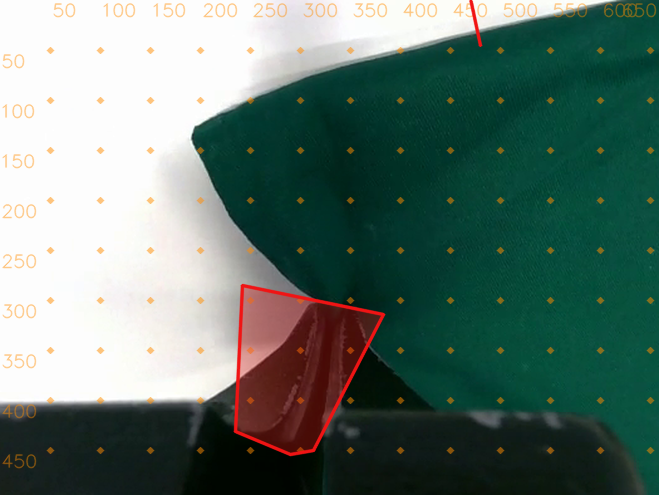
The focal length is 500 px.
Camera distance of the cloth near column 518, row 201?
5.6 inches
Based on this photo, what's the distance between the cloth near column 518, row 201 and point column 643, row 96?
1.8 inches
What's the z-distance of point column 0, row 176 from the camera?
5.4 inches
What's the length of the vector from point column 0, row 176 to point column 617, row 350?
7.8 inches
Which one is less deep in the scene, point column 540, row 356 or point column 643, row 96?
point column 643, row 96
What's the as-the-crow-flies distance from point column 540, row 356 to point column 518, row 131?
3.0 inches
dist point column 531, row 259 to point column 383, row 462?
5.2 inches
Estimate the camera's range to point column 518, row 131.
5.3 inches
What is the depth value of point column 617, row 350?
6.4 inches
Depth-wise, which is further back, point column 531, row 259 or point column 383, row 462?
point column 531, row 259
